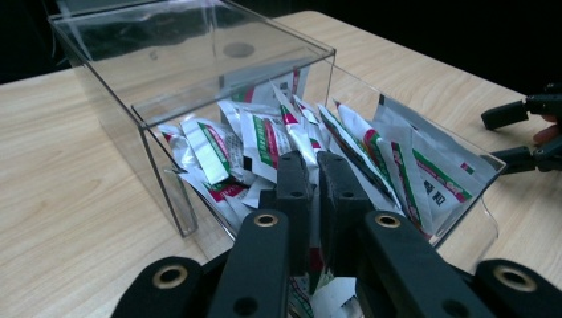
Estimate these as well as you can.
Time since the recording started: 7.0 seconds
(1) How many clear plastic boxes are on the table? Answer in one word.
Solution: One
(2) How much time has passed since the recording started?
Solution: 7.0 seconds have passed since the recording started.
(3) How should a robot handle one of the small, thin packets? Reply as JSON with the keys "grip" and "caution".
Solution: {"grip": "pinch one packet gently by its edge", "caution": "avoid squeezing hard or tearing the wrapper"}
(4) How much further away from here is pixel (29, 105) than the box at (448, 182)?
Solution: 17.4 cm
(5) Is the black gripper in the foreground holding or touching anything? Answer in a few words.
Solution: Possibly touching the packets
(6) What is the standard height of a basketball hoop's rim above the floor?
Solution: A standard basketball rim is 10 feet, or about 3.05 metres, above the floor.
